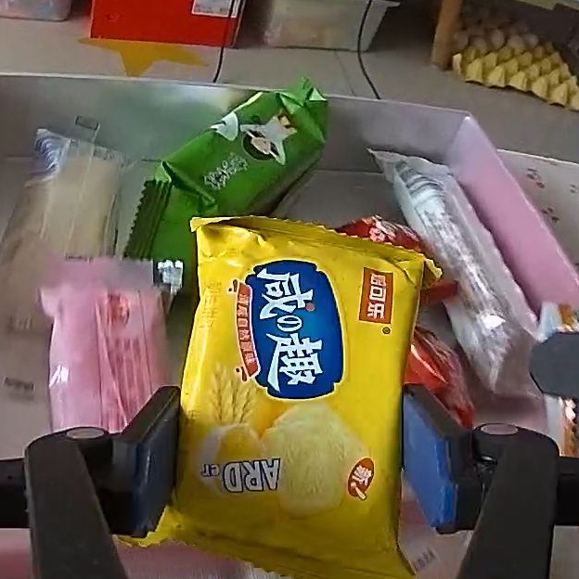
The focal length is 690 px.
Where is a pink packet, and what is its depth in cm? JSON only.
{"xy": [108, 337], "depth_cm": 20.3}
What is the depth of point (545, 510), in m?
0.075
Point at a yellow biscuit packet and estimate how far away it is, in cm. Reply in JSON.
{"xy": [298, 349], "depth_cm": 13.8}
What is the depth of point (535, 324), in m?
0.273
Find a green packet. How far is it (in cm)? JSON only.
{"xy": [241, 165], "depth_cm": 25.2}
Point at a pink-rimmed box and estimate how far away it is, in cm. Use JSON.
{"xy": [144, 119], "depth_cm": 29.3}
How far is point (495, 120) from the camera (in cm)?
110.7
